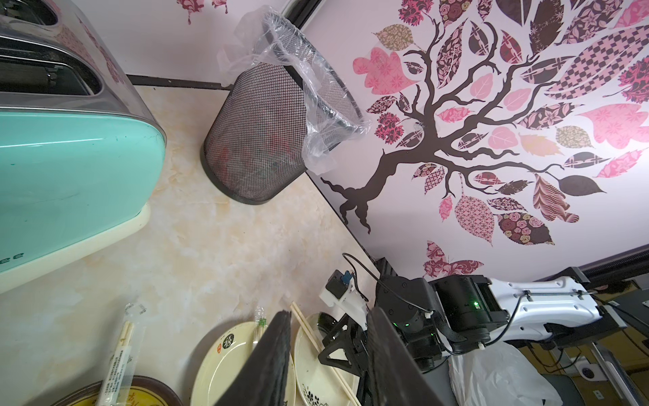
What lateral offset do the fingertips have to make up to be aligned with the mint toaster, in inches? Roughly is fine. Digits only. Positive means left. +7
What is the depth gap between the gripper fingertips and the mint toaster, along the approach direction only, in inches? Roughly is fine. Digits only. 4
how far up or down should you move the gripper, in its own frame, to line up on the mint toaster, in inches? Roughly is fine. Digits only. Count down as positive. -2
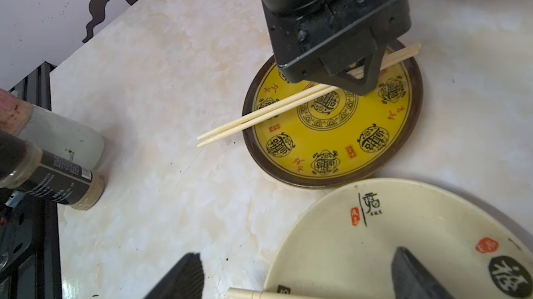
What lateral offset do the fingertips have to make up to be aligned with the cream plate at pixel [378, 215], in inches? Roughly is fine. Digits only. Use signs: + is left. -2
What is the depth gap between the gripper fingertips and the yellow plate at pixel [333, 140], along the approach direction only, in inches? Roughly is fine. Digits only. 5
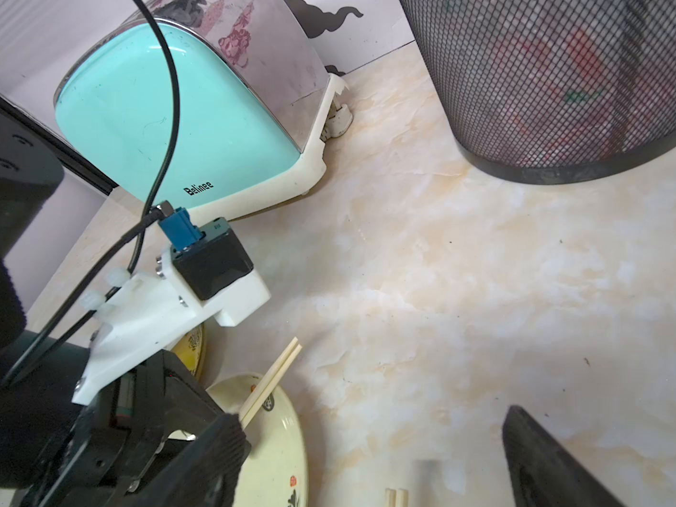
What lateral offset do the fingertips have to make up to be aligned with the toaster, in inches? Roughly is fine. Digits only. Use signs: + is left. +4
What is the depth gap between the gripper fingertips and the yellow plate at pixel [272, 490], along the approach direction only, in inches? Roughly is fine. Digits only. 2
